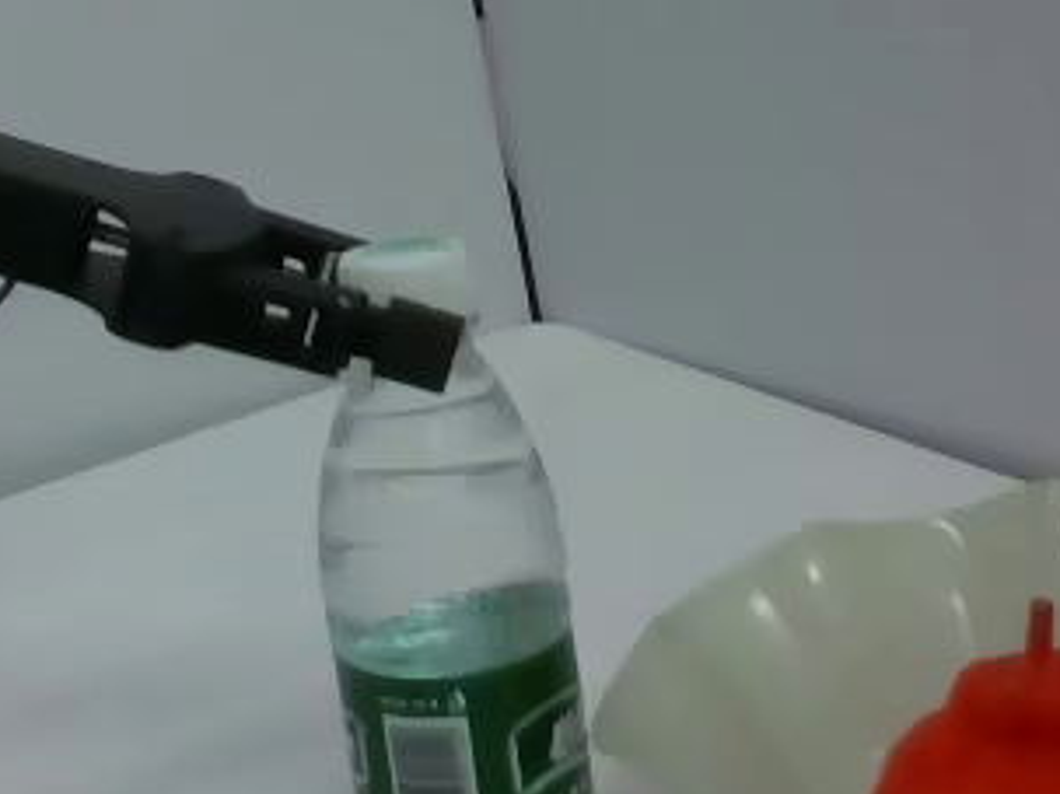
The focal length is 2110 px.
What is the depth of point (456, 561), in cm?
49.1
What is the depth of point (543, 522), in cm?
50.8
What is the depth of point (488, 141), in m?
1.015
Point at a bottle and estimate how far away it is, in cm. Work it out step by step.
Location: (442, 529)
Edge pixels: (340, 685), (572, 652)
Span in pixels = √((572 − 340)² + (685 − 652)²) = 234 px
True span ≈ 5.6 cm
Distance = focal length × true span / span in pixels = 2110 × 5.6 / 234 = 50.5 cm
